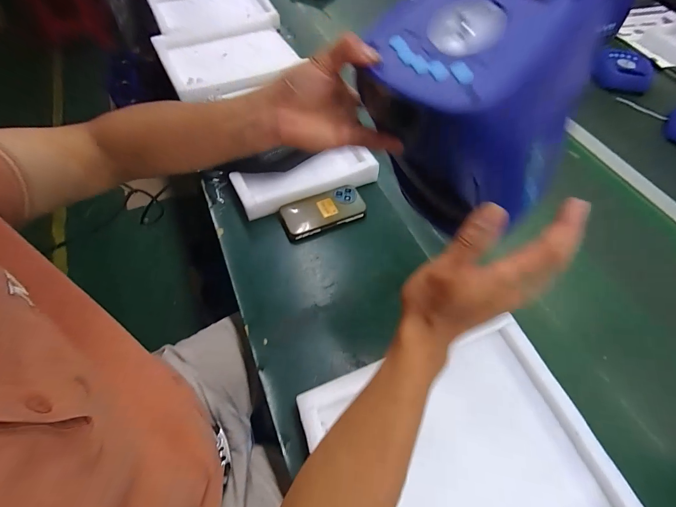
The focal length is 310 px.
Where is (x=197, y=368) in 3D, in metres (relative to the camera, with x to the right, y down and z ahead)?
(-0.239, 0.195, 0.532)

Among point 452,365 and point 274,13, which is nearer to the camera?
point 452,365

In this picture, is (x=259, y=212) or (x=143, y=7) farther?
(x=143, y=7)

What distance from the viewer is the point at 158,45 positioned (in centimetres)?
85.3

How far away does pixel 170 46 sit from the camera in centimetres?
87.9

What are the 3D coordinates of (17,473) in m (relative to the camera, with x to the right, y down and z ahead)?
(-0.162, 0.111, 0.158)

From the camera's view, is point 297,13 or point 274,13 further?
point 297,13

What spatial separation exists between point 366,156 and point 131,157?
16.48 inches

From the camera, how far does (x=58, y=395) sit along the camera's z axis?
203 mm

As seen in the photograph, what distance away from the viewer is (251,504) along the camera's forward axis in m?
0.46

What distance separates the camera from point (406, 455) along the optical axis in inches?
9.08

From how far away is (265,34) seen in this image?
3.111ft

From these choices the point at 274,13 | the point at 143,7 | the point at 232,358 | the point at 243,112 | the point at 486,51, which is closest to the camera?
the point at 486,51

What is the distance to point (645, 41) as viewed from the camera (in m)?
1.13

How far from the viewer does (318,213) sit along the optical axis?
60.6 cm

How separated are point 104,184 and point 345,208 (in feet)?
1.26

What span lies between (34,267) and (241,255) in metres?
0.31

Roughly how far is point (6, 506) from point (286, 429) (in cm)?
32.1

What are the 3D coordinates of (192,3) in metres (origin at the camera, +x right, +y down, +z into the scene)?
(-0.470, -0.810, 1.013)

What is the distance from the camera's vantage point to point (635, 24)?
3.929 ft

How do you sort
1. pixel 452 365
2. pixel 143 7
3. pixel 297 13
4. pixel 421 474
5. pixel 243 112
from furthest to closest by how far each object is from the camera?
pixel 143 7 > pixel 297 13 > pixel 452 365 > pixel 421 474 > pixel 243 112

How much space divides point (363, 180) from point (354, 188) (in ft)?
0.08

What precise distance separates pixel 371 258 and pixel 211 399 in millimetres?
357
